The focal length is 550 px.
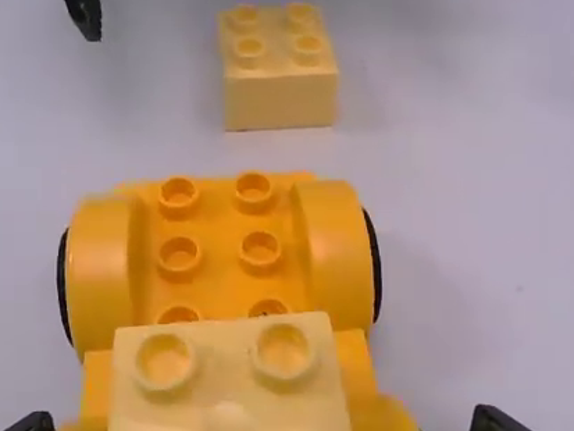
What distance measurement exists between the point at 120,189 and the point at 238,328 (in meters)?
0.054

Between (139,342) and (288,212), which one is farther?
(288,212)

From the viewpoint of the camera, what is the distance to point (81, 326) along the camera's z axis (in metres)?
0.095

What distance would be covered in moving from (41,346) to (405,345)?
8.1cm

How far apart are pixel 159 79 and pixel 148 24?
0.114ft

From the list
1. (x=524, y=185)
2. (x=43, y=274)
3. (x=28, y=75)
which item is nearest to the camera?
(x=43, y=274)

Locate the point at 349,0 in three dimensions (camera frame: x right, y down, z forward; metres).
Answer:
(0.024, -0.083, 0.216)

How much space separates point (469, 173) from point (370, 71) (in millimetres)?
52

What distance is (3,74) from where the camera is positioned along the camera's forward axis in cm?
18.0

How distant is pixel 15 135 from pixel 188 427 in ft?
0.417

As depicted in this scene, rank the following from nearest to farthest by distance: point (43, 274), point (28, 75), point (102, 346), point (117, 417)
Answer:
1. point (117, 417)
2. point (102, 346)
3. point (43, 274)
4. point (28, 75)

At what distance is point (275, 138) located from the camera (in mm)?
163

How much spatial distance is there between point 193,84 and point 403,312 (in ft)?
0.333

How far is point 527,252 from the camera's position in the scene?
0.139 meters

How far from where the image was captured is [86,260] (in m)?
0.096

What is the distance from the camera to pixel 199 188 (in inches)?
4.57

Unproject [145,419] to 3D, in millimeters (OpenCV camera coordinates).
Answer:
(-18, 26, 67)

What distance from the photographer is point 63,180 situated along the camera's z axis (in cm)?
15.0

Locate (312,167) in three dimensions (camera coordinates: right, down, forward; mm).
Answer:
(7, -13, 156)

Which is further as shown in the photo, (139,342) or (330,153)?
(330,153)

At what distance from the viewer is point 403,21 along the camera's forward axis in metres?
0.208

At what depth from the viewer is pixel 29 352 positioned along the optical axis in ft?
0.379
